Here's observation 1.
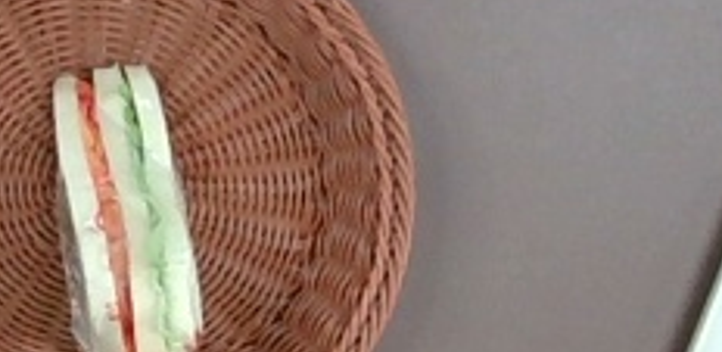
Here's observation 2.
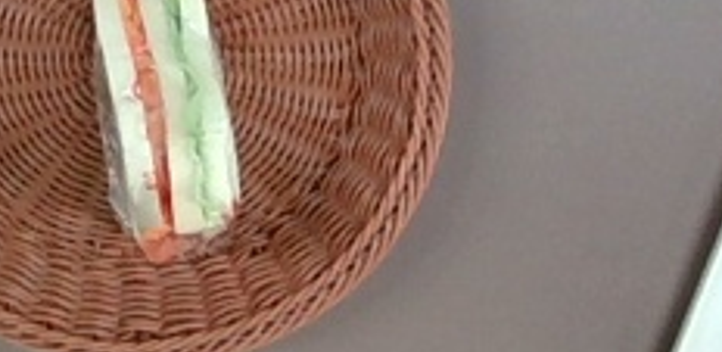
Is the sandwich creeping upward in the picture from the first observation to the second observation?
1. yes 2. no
1

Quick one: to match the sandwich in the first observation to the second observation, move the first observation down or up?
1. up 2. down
1

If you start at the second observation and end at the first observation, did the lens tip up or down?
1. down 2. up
2

